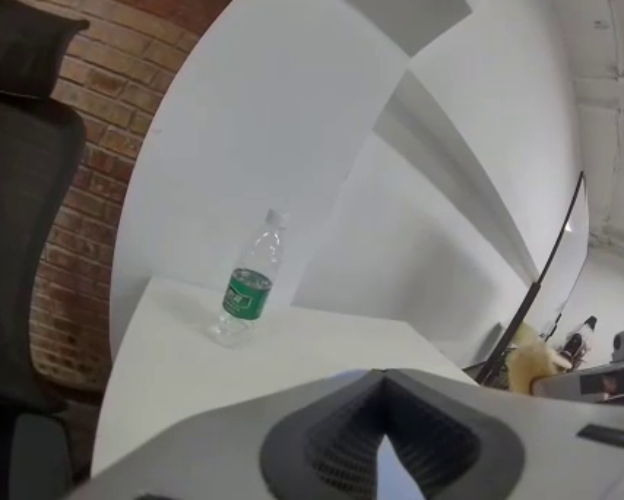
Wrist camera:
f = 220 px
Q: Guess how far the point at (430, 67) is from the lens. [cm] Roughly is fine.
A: roughly 50 cm
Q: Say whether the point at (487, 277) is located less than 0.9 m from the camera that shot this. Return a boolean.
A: false
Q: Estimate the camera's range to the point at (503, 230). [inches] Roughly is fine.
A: roughly 49 in
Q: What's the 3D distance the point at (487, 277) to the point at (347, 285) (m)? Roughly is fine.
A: roughly 1.33 m
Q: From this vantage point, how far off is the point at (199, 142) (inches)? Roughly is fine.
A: roughly 15 in
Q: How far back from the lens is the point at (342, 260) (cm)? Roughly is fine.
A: roughly 83 cm
